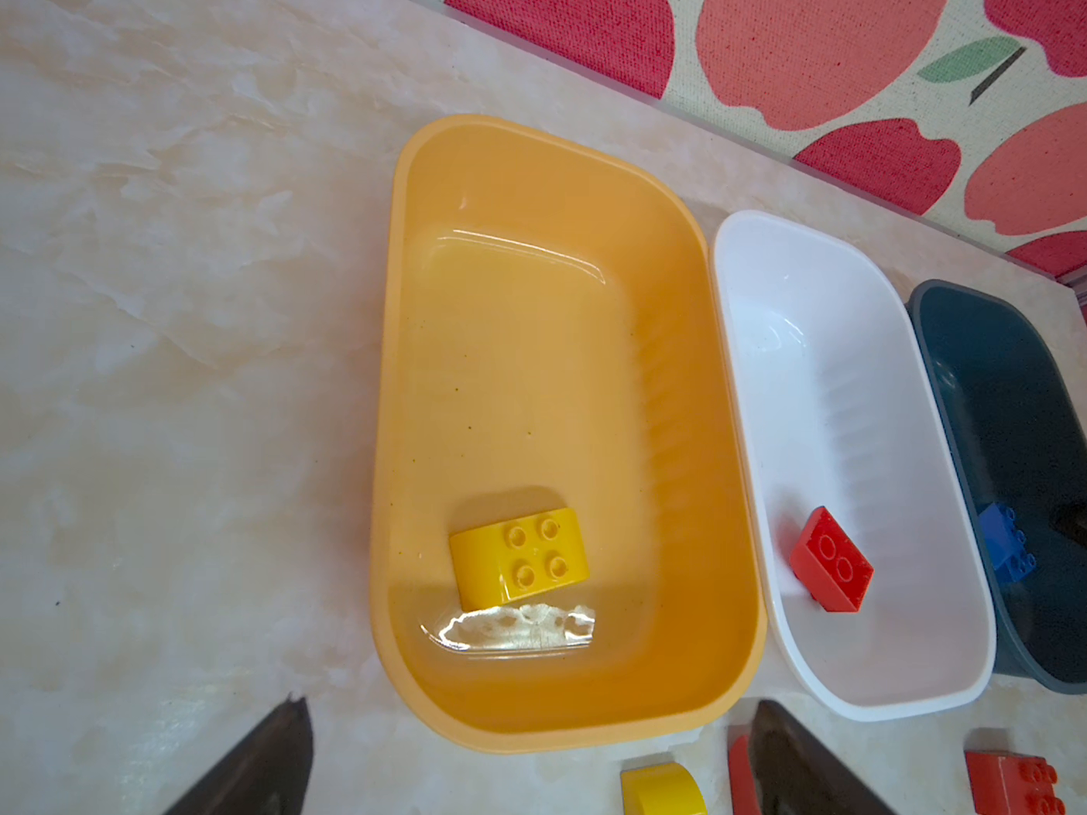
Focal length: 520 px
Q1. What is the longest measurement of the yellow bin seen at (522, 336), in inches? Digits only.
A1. 9.7

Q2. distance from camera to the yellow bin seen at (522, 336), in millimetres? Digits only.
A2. 287

